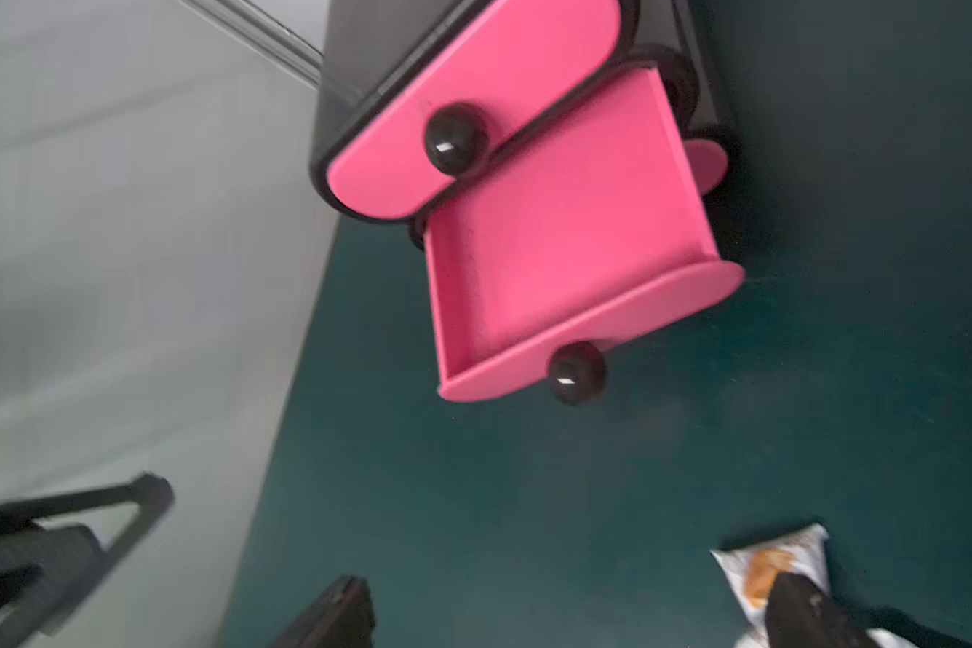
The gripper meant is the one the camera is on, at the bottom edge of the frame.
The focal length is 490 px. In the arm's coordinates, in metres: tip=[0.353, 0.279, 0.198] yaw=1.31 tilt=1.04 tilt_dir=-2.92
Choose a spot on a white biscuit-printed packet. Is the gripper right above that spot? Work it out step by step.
White biscuit-printed packet: at (794, 552)
Going straight down, the gripper lands at: (805, 584)
Error right in the picture ≈ -0.001 m
Error up in the picture ≈ 0.013 m
Picture right, in the arm's axes = (cos(yaw), sin(yaw)) = (cos(1.31), sin(1.31)) = (0.258, 0.966)
Picture up, in the arm's axes = (-sin(yaw), cos(yaw)) = (-0.966, 0.258)
Move = error right · picture right + error up · picture up = -0.001 · (0.258, 0.966) + 0.013 · (-0.966, 0.258) = (-0.013, 0.002) m
New position = tip + move = (0.353, 0.279) + (-0.013, 0.002) = (0.340, 0.281) m
Distance to move = √((-0.013)² + 0.002²) = 0.013 m
Lined up (within 0.02 m)? 0.013 < 0.02, so yes
